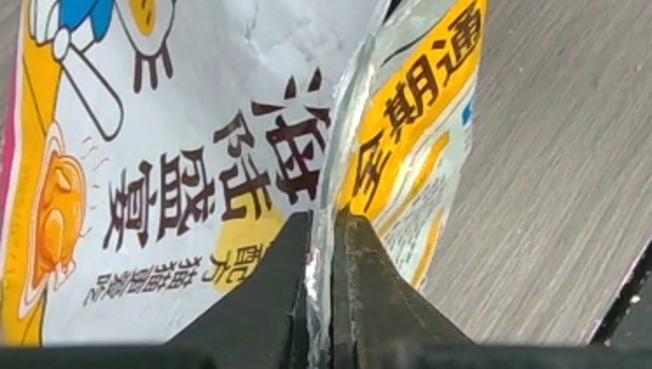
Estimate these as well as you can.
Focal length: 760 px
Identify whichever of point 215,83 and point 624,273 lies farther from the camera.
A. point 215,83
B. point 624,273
B. point 624,273
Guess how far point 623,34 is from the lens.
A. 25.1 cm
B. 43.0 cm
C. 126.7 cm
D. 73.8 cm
B. 43.0 cm
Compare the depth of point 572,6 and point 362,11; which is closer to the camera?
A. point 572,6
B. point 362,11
B. point 362,11
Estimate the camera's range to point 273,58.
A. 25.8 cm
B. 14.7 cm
B. 14.7 cm
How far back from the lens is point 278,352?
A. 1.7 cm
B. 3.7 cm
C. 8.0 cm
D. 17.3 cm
C. 8.0 cm
